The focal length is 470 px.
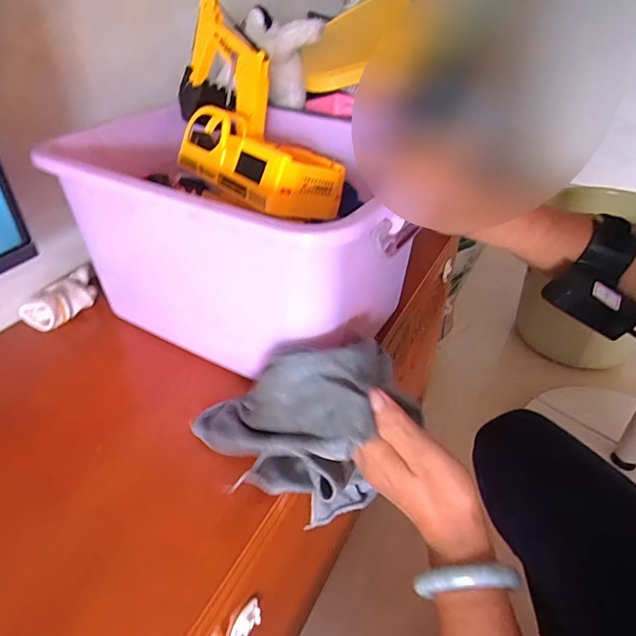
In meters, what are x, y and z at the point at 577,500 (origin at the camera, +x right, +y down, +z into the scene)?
(0.295, 0.208, 0.536)

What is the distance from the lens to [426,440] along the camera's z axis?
32.2 cm

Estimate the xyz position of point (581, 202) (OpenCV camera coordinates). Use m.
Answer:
(0.647, -0.284, 1.153)

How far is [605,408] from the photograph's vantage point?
3.082 ft

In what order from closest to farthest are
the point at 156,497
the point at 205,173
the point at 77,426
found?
the point at 156,497 → the point at 77,426 → the point at 205,173

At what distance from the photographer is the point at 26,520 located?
336 mm

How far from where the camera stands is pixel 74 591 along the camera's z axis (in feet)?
0.992

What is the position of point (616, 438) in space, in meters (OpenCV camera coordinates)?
(0.565, 0.228, 0.891)

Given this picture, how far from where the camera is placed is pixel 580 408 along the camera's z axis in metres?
0.936

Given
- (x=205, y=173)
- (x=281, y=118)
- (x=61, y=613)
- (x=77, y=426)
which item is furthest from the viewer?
(x=281, y=118)

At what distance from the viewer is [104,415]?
419 millimetres

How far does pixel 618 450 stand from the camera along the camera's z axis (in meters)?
0.856

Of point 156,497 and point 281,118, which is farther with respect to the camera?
point 281,118

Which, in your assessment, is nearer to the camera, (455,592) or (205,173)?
(455,592)

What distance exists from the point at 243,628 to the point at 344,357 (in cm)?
22.1

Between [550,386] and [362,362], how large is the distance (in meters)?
0.879

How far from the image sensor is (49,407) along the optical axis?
0.429 metres

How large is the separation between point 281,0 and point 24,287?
72.4cm

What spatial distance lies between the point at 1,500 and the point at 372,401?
285mm

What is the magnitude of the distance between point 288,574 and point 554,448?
1.165ft

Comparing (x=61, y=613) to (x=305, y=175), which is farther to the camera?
(x=305, y=175)

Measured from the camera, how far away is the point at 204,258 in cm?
37.8

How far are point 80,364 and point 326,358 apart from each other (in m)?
0.282
